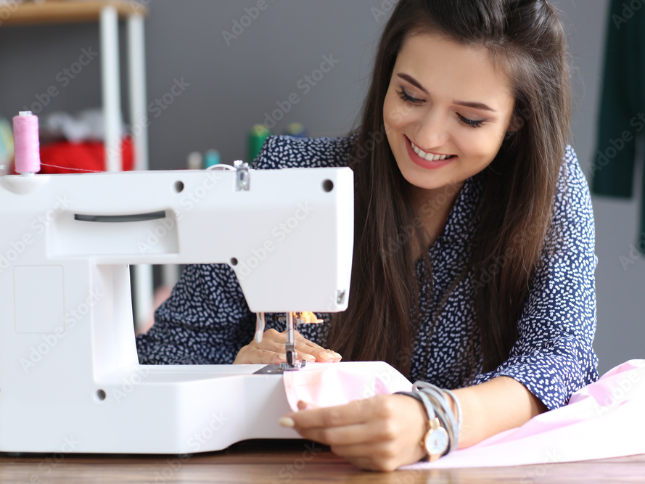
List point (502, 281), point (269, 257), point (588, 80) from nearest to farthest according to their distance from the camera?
point (269, 257) < point (502, 281) < point (588, 80)

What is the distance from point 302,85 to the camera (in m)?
3.15

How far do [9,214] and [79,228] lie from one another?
0.32ft

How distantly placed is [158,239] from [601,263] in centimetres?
240

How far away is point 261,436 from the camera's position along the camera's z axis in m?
1.04

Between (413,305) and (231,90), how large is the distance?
1944 millimetres

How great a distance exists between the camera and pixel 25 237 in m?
1.06

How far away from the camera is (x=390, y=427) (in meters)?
0.91

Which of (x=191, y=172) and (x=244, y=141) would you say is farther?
(x=244, y=141)

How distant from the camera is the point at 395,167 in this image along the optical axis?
5.02 ft

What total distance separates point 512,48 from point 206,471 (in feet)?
3.03

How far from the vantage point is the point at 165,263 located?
3.48 ft

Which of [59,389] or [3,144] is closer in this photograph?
[59,389]

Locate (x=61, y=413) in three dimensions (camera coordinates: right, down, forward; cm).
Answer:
(-37, 24, 105)

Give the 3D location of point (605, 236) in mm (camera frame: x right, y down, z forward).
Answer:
(1171, -21, 3009)

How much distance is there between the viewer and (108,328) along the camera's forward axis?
1.09 meters

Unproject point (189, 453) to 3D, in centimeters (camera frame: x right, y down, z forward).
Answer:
(-19, 29, 102)

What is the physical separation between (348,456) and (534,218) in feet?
2.36

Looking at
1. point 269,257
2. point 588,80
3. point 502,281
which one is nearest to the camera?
point 269,257

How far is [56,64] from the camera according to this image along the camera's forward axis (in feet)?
10.8

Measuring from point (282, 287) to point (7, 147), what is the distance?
239 centimetres

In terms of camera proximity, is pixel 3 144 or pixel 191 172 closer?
pixel 191 172

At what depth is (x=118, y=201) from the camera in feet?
3.47
